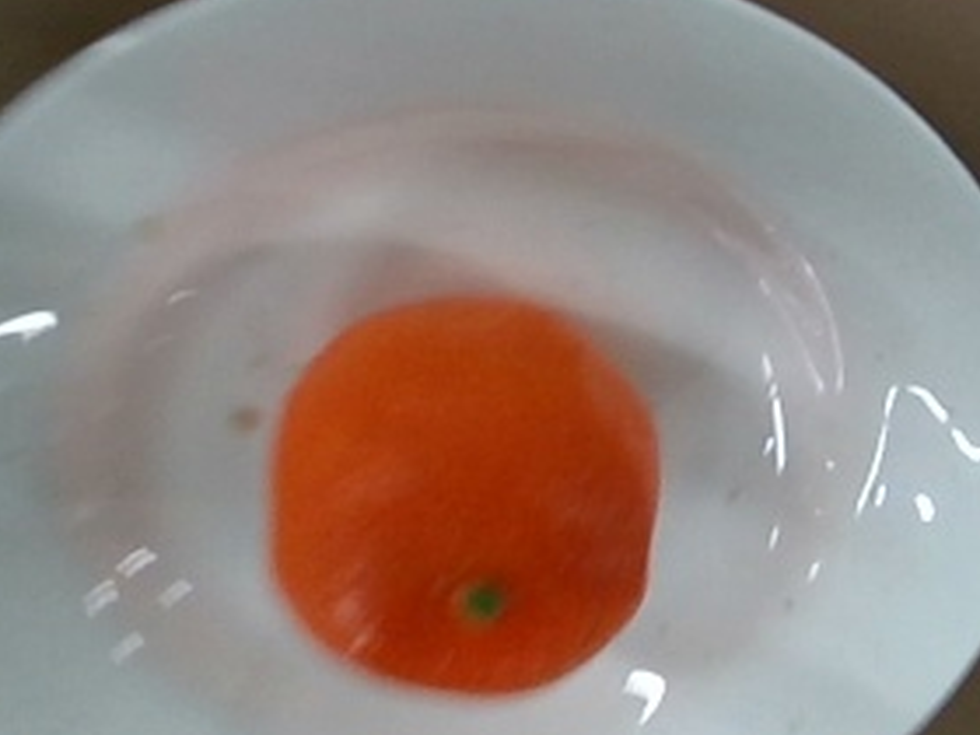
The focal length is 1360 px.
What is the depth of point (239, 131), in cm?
23.4
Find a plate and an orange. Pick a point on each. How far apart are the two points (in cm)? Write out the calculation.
Plate: pixel (57, 211), depth: about 23.5 cm
Orange: pixel (463, 495), depth: about 22.9 cm
Gap in the image plane: about 8.5 cm
Depth gap = 23.5 - 22.9 = 0.6 cm
Straight-line distance = sqrt(gap in the image plane^2 + depth gap^2) = sqrt(8.5^2 + 0.6^2) = 8.5 cm
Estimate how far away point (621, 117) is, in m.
0.239
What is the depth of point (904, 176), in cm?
23.7
